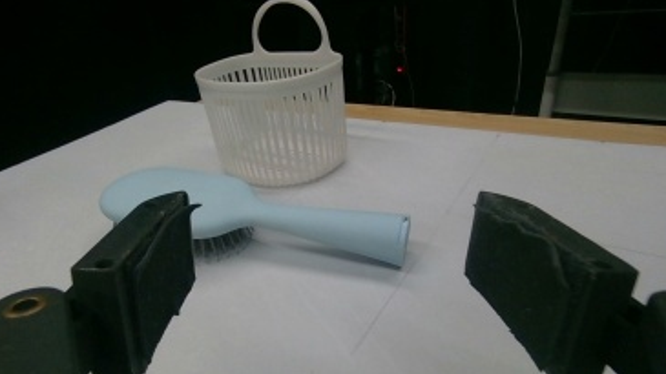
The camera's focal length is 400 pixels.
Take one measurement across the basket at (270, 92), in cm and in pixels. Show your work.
Actual span: about 11.8 cm
Edges: (206, 114), (341, 75)
Apparent span = sqrt((341 - 206)^2 + (114 - 75)^2) = 141 px
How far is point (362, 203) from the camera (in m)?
0.30
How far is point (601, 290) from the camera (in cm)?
6.5
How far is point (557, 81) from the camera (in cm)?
139.8
